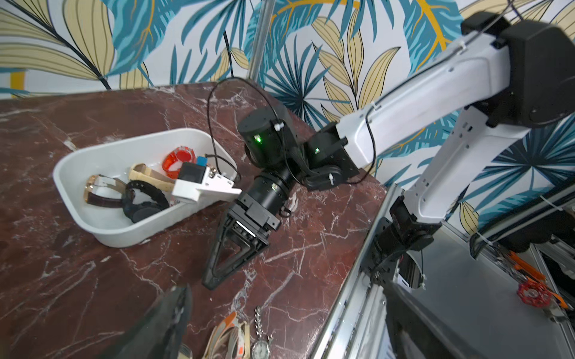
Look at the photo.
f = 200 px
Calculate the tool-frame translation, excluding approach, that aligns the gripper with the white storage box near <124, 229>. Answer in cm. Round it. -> left 21 and down 9
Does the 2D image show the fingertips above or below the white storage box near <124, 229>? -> below
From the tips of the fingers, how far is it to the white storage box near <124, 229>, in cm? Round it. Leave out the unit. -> 27
